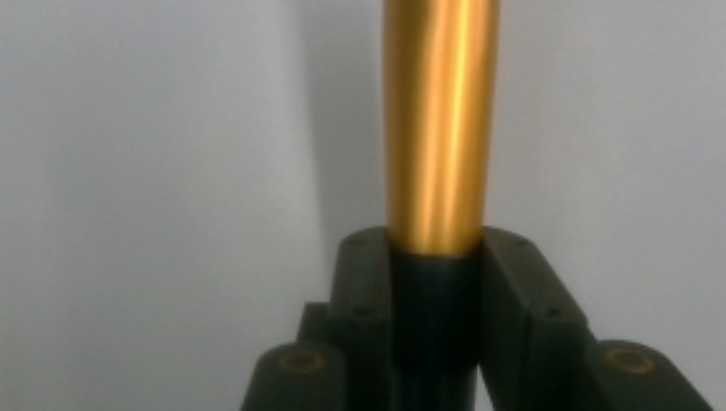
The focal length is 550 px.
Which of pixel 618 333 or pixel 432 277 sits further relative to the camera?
pixel 618 333

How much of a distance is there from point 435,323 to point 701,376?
109 millimetres

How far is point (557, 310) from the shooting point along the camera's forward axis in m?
0.07

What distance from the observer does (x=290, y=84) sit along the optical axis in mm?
153

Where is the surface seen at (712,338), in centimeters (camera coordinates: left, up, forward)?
(-9.9, -3.8, 15.0)

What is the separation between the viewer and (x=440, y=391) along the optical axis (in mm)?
86

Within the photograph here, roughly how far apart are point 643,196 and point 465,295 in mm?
94

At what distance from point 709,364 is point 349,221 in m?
0.11

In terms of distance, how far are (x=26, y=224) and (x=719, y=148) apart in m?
0.19

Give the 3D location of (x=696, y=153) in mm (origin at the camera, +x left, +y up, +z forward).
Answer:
(-97, 15, 158)

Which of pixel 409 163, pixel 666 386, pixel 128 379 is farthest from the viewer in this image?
pixel 128 379

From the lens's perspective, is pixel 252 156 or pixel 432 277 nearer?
pixel 432 277

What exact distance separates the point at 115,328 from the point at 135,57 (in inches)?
2.82

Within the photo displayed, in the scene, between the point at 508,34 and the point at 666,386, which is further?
the point at 508,34

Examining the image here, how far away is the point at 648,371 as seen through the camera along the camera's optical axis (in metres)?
0.06

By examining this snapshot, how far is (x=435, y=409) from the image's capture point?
0.09 meters

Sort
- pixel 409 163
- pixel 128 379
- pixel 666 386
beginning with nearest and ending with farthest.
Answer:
pixel 666 386, pixel 409 163, pixel 128 379

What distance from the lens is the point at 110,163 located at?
0.15 m

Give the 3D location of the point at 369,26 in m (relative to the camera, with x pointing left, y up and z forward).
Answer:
(-0.002, 0.050, 0.157)

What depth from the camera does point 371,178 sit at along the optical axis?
0.15 m

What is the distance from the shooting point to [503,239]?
3.61 inches

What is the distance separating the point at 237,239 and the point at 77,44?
67mm

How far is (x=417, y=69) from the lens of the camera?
3.22 inches
